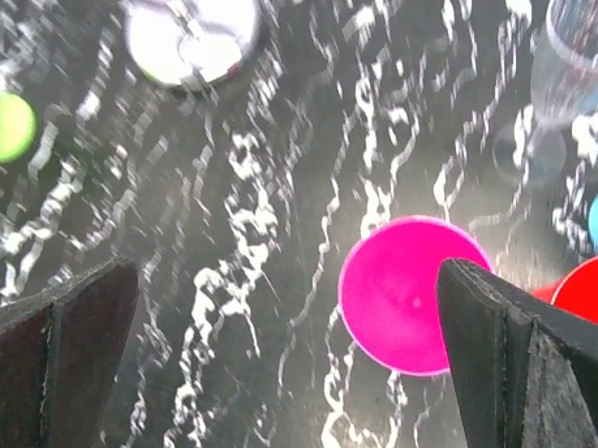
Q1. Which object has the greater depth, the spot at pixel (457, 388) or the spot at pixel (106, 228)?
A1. The spot at pixel (106, 228).

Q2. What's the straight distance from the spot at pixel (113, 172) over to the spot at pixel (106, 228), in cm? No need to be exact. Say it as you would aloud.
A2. Six centimetres.

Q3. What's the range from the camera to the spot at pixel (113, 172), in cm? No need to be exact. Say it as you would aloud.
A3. Fifty-two centimetres.

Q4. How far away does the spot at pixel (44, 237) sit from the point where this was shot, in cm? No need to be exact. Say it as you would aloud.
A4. Fifty-two centimetres.

